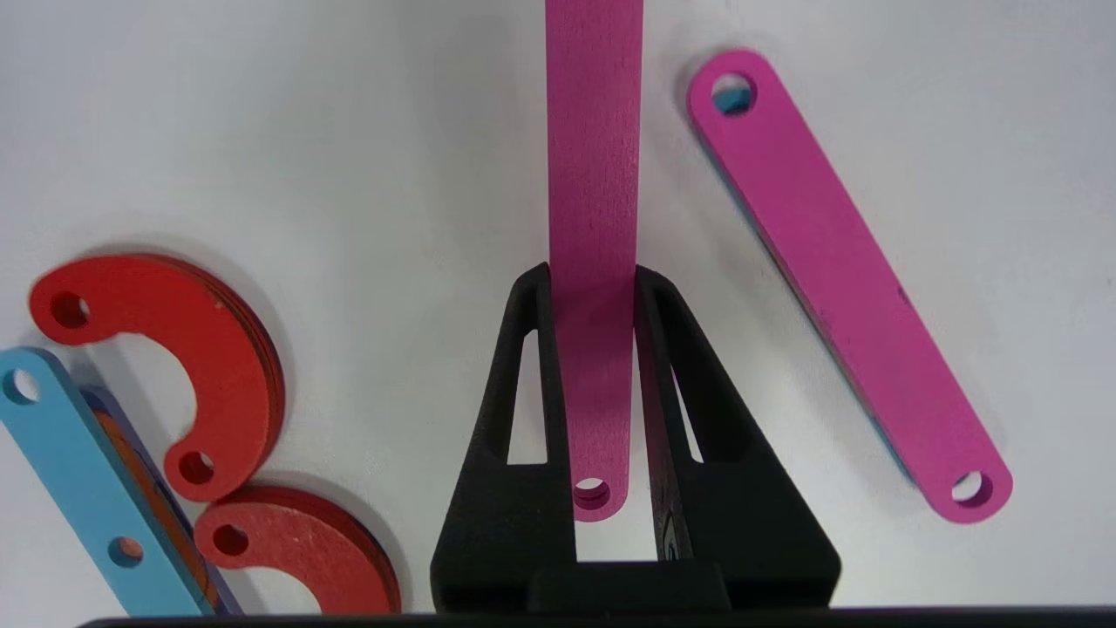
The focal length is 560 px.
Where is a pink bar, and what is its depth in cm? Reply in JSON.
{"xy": [593, 157], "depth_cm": 10.9}
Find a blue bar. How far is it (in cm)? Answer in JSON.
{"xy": [78, 480], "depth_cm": 14.6}
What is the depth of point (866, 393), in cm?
13.4
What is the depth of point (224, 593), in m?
0.162
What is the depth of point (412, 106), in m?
0.137
